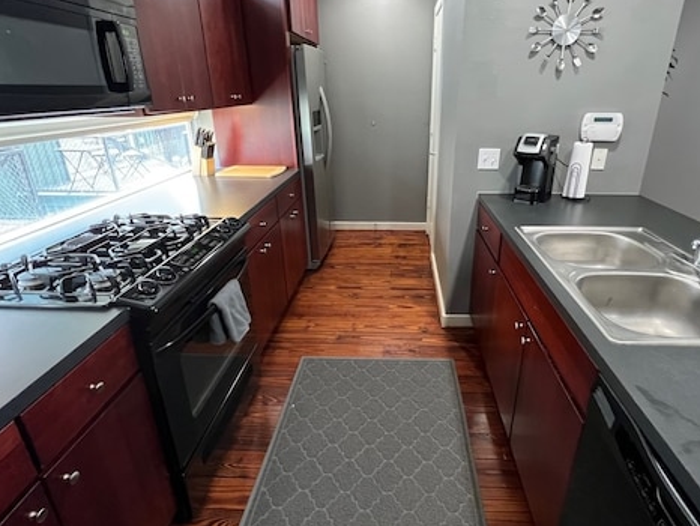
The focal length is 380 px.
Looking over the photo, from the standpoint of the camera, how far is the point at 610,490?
0.83 m

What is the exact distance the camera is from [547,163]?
190 cm

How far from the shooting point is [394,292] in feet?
10.1

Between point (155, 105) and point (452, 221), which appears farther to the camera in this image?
point (452, 221)

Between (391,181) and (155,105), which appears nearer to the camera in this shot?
(155,105)

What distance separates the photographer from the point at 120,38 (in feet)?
4.97

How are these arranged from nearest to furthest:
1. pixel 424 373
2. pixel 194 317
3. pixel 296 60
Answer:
pixel 194 317 < pixel 424 373 < pixel 296 60

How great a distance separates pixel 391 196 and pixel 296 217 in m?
1.53

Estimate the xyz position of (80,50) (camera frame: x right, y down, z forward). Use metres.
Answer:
(-0.92, -0.74, 1.36)

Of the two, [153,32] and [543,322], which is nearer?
[543,322]

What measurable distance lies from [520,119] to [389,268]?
1.79 meters

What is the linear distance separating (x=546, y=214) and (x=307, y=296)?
1.89 meters

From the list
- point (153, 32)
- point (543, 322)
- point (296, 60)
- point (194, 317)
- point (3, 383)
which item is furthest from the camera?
point (296, 60)

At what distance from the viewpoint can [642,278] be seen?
1261mm

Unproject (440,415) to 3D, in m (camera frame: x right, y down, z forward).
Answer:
(0.46, 0.75, 1.94)

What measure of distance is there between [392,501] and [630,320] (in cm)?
113

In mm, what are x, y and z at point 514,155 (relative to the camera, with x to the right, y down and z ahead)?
(921, -602, 2014)

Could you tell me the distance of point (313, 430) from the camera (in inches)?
75.6

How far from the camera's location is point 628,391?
754 mm

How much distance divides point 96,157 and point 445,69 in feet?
7.25

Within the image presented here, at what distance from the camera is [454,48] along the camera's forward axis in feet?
7.05

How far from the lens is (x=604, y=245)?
5.20 feet

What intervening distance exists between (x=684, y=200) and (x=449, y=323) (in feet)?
10.7
